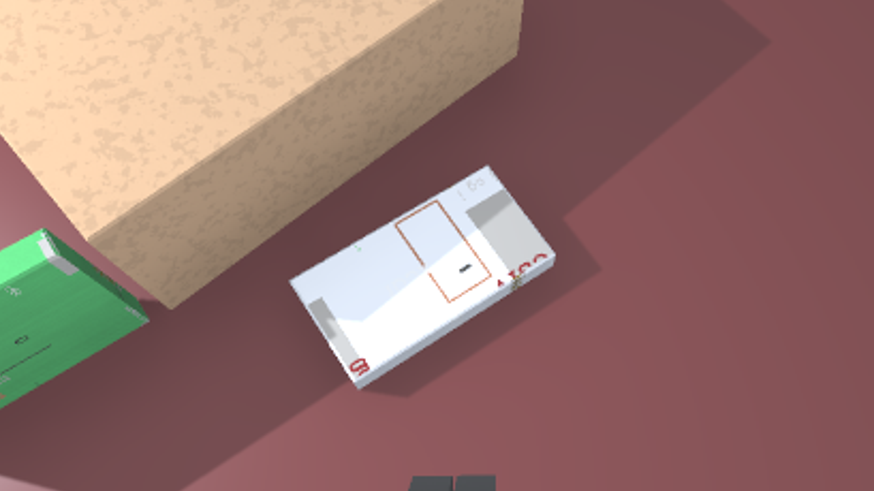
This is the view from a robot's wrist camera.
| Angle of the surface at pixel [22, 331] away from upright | 0° |
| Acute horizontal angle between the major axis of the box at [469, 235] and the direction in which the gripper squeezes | 34° |
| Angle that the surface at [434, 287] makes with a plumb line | 90° |
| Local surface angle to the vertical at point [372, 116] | 0° |
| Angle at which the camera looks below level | 67° |
